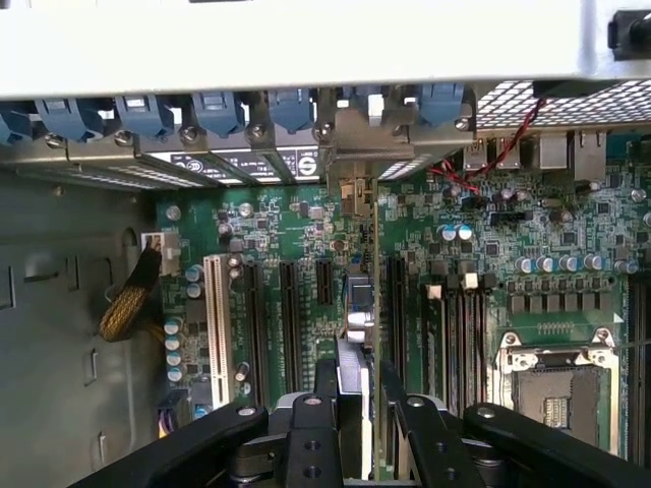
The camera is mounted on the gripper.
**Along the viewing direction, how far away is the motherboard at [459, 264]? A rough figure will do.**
23 cm

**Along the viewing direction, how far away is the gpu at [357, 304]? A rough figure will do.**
15 cm

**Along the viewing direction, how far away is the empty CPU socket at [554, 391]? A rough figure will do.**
24 cm

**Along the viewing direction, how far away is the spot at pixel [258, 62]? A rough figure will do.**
8 cm

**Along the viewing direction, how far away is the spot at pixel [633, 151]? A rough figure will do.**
23 cm

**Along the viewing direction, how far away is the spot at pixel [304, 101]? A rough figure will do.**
11 cm

